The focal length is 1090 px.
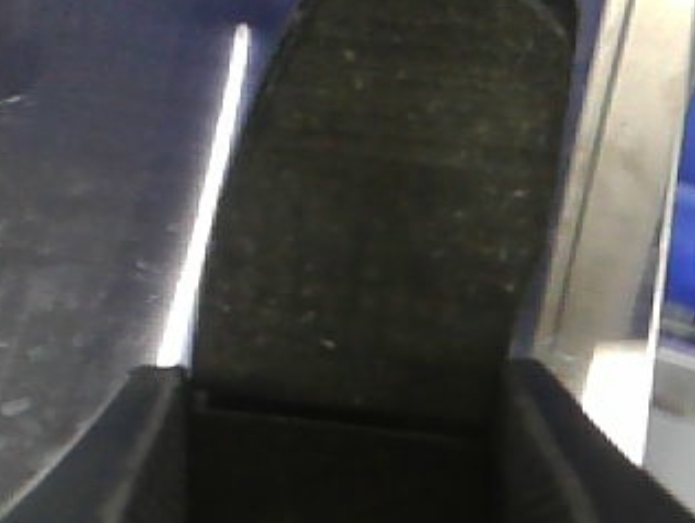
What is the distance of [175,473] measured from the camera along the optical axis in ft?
0.367

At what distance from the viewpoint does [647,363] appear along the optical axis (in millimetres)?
402

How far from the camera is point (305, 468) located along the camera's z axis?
120mm

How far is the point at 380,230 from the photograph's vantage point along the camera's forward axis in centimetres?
11.2

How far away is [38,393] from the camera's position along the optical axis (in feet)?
1.276

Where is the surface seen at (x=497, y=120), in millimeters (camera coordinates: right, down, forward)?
(15, -14, 108)

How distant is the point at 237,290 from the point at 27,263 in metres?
0.325

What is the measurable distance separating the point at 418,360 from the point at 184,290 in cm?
30.7

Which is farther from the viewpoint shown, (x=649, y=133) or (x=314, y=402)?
(x=649, y=133)

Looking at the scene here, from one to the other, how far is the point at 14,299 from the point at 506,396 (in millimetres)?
332

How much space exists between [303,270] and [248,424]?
0.018 metres

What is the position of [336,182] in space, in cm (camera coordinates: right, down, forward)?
(-0.1, -0.8, 11.2)

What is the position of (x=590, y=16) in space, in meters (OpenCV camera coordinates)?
(0.113, -0.114, 0.501)

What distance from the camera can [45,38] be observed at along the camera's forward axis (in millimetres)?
493

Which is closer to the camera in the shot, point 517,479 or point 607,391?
point 517,479

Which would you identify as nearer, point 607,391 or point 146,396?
point 146,396

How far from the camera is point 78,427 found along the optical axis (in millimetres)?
381

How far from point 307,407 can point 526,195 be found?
0.107 feet

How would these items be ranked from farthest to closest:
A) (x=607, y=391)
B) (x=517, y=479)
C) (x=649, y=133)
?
(x=649, y=133) > (x=607, y=391) > (x=517, y=479)

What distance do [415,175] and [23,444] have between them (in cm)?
30.1

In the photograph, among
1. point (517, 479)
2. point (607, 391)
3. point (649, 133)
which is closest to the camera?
point (517, 479)

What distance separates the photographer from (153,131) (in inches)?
18.07

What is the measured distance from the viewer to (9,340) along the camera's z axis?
1.315 feet
